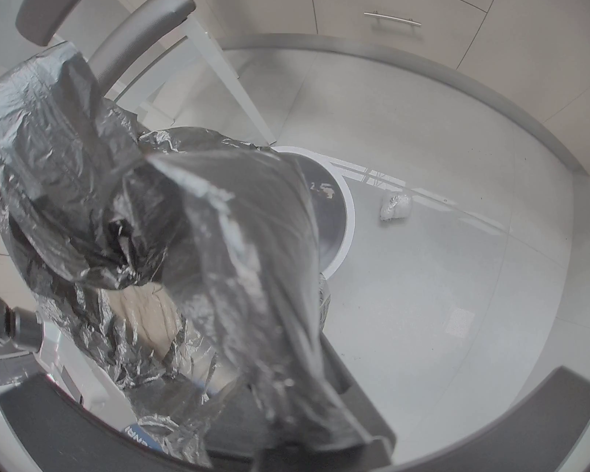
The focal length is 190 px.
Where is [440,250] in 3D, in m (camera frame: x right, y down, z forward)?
(0.399, 0.046, 0.440)

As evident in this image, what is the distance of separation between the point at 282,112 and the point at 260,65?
282 millimetres

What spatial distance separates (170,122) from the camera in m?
0.634

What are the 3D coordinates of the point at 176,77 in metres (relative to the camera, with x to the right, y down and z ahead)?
(-0.606, -0.791, 0.661)

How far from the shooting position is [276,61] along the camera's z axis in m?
0.554

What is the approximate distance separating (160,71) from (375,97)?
23.00 inches

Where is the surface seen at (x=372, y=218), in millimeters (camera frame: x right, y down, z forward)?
(206, -44, 482)

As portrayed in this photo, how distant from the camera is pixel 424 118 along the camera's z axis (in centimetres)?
44.9

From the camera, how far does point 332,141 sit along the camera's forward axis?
1.664ft

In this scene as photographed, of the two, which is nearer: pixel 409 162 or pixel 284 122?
pixel 409 162

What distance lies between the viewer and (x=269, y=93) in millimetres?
555

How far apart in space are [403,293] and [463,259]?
205mm

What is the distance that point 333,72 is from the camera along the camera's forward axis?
1.674 feet

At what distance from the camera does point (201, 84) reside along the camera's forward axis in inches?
24.31

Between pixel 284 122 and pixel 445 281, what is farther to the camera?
pixel 284 122

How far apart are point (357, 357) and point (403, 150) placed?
607 millimetres

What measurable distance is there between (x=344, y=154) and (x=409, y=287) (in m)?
0.409

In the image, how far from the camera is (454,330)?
0.424 meters

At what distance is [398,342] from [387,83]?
80.3 centimetres

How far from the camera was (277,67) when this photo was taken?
0.552 metres
